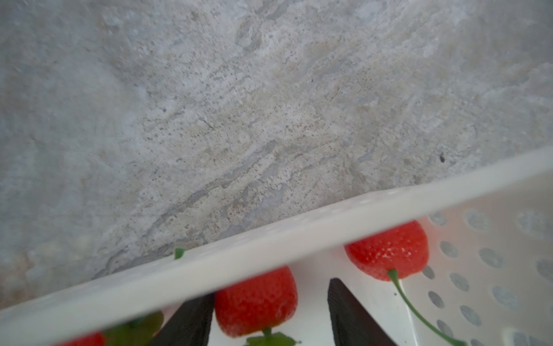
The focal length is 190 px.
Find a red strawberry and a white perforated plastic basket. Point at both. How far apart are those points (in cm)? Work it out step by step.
Red strawberry: pixel (396, 249), depth ≈ 9.2 cm
White perforated plastic basket: pixel (481, 291), depth ≈ 8.2 cm
Gap in the image plane ≈ 3.3 cm
Depth gap = 9.2 − 8.2 = 1.0 cm
Total distance = √(gap in the image plane² + depth gap²) = √(3.3² + 1.0²) = 3.4 cm
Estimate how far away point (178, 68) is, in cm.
12.4
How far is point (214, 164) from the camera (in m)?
0.120
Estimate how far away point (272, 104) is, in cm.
12.9
